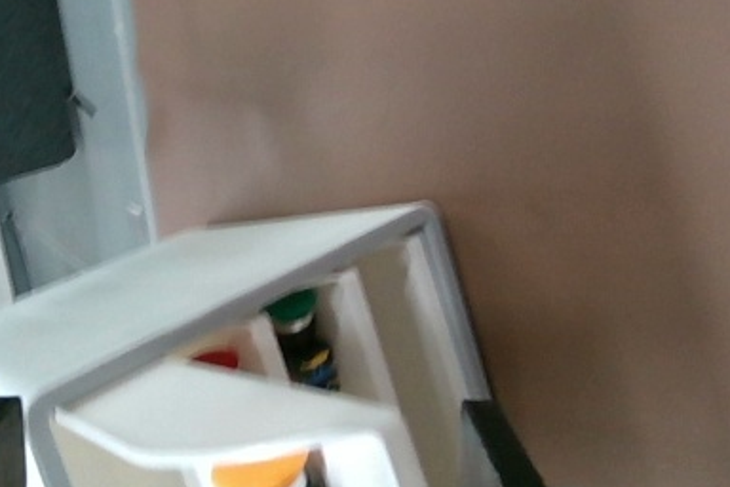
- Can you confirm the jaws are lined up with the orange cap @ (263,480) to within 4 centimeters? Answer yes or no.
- No
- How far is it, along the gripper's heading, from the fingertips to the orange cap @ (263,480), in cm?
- Approximately 10.2 centimeters.
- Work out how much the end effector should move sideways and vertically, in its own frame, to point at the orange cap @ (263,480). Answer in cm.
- Right: 0.1 centimeters, then down: 6.6 centimeters.
